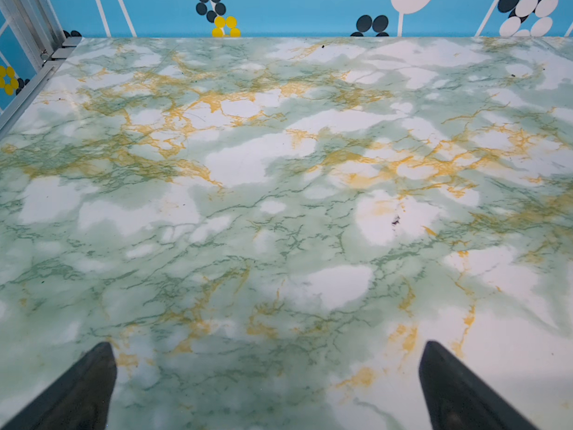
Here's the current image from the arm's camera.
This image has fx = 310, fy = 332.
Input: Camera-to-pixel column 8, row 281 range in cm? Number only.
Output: 18.5
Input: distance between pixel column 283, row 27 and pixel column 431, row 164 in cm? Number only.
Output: 26.9
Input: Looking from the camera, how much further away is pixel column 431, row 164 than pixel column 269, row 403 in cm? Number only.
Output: 9.2
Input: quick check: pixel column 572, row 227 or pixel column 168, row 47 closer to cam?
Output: pixel column 572, row 227
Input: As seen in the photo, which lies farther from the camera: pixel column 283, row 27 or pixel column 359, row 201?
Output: pixel column 283, row 27
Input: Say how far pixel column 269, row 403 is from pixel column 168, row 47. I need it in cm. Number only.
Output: 34.9
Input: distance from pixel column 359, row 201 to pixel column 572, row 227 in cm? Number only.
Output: 14.0
